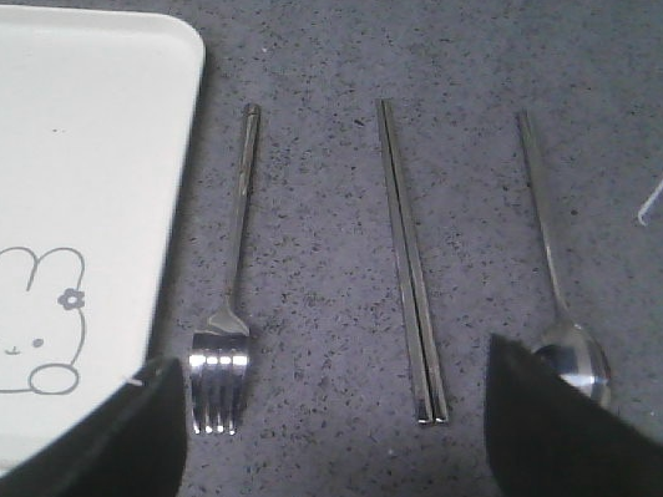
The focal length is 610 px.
If the spoon near (571,351) and the fork near (219,353) traded places in a tray, with the spoon near (571,351) moving to where the fork near (219,353) is, which way in the image would the spoon near (571,351) move, left or right?
Left.
To carry the spoon near (571,351) over to the fork near (219,353), should the arm head toward the right side of the frame?
No.
